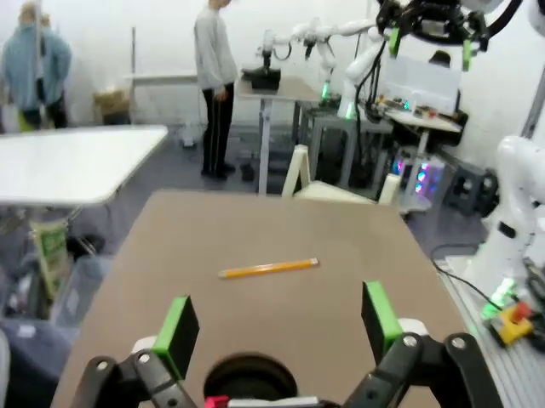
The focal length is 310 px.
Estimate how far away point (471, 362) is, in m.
0.08
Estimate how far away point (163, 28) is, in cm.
316.6
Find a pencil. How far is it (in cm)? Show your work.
Pixel: (268, 269)
Edge pixels: (218, 275), (318, 262)
Size in the image = sqrt((318 - 218)^2 + (275 - 262)^2) = 101 px
Physical size ≈ 17.8 cm
Distance = focal length * physical size / size in the image = 310 * 17.8 / 101 = 54.6 cm
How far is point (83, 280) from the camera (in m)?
1.46
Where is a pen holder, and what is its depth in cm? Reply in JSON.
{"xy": [250, 377], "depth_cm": 27.1}
